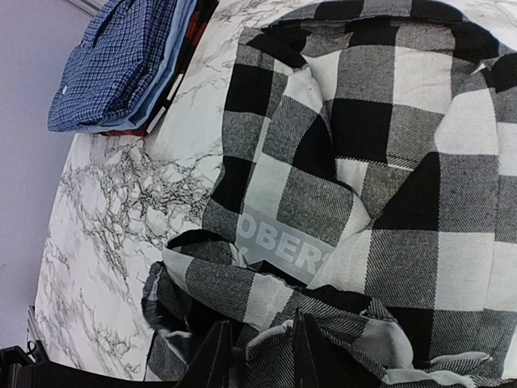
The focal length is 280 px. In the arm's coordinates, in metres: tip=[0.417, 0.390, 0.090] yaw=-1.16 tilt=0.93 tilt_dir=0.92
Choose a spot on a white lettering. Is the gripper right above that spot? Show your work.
White lettering: pixel (284, 246)
Where the gripper would land: (287, 323)
Error right in the image ~ -0.015 m
Error up in the image ~ 0.040 m
Image right, in the arm's axes = (cos(yaw), sin(yaw)) = (cos(-1.16), sin(-1.16)) = (0.399, -0.917)
Image up, in the arm's axes = (-sin(yaw), cos(yaw)) = (0.917, 0.399)
Move = error right * image right + error up * image up = -0.015 * (0.399, -0.917) + 0.040 * (0.917, 0.399) = (0.031, 0.030) m
New position = tip + move = (0.417, 0.390) + (0.031, 0.030) = (0.448, 0.420) m
Length of the move = sqrt(0.031**2 + 0.030**2) = 0.043 m
Lined up (within 0.02 m)? 0.043 >= 0.02, so no
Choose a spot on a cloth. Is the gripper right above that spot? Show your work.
Cloth: pixel (367, 182)
Where the gripper would land: (287, 323)
Error right in the image ~ 0.035 m
Error up in the image ~ 0.074 m
Image right, in the arm's axes = (cos(yaw), sin(yaw)) = (cos(-1.16), sin(-1.16)) = (0.399, -0.917)
Image up, in the arm's axes = (-sin(yaw), cos(yaw)) = (0.917, 0.399)
Move = error right * image right + error up * image up = 0.035 * (0.399, -0.917) + 0.074 * (0.917, 0.399) = (0.082, -0.003) m
New position = tip + move = (0.417, 0.390) + (0.082, -0.003) = (0.499, 0.387) m
Length of the move = sqrt(0.082**2 + (-0.003)**2) = 0.082 m
Lined up (within 0.02 m)? 0.082 >= 0.02, so no
